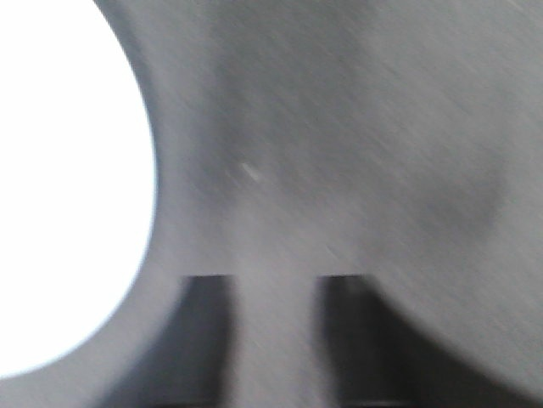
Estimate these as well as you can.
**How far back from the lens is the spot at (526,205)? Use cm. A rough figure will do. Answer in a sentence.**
Along the camera's viewing axis, the spot at (526,205) is 15 cm out.

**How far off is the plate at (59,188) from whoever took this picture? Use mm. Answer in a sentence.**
The plate at (59,188) has a depth from the camera of 157 mm.

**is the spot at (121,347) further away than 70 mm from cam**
Yep.

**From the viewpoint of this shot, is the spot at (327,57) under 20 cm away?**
Yep.

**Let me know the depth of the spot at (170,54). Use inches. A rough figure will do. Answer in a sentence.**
From the lens, the spot at (170,54) is about 6 in away.

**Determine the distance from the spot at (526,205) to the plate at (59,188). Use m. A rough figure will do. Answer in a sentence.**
The real-world distance between the spot at (526,205) and the plate at (59,188) is approximately 0.17 m.

